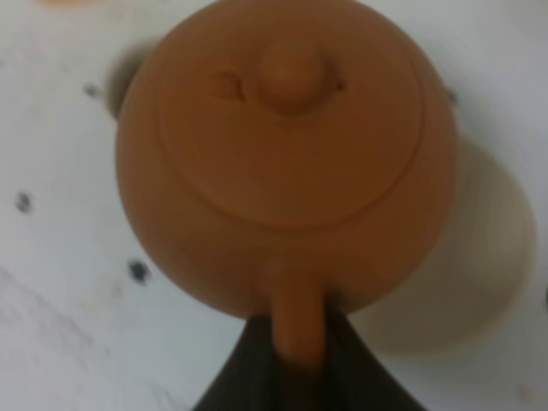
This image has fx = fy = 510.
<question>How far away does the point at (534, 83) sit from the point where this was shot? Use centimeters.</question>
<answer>24.9 cm</answer>
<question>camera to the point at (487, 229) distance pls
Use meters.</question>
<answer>0.218 m</answer>
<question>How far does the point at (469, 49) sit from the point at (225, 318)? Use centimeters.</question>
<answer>17.7 cm</answer>
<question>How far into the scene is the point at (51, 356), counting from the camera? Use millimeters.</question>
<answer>232 mm</answer>
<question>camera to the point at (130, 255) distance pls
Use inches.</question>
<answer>9.6 in</answer>
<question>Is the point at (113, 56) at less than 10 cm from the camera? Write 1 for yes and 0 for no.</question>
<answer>0</answer>
